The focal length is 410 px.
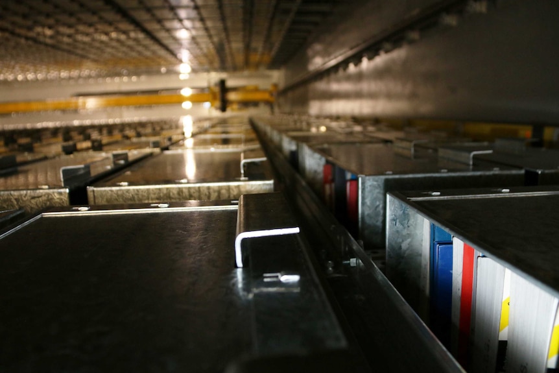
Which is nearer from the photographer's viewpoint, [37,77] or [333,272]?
[333,272]

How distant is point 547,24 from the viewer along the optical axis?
212 cm

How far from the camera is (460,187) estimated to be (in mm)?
1393

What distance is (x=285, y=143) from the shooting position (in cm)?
425

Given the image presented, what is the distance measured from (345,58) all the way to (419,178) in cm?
350

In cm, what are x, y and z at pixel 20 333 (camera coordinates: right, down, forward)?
(-33, 19, 52)

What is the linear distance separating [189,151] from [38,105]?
9.59 m

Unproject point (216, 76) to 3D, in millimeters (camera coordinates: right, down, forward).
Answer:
(-2342, -4126, 15273)

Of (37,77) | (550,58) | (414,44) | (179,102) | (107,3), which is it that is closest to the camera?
(550,58)

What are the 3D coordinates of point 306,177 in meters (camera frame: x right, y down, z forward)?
(0.20, -0.07, 3.00)

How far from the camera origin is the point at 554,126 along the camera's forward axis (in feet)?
6.85

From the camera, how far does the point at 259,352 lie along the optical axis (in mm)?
447

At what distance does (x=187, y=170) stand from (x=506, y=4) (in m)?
2.13

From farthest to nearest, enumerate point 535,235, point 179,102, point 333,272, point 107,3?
point 179,102 > point 107,3 > point 333,272 > point 535,235

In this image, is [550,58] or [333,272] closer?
[333,272]

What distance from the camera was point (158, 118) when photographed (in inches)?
647

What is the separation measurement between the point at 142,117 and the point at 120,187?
1742 centimetres

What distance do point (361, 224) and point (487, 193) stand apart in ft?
1.68

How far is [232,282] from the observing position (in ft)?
2.06

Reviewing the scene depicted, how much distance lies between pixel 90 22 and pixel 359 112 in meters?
4.42

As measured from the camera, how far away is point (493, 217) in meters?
0.84

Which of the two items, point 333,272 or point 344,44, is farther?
point 344,44

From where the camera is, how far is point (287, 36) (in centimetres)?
824
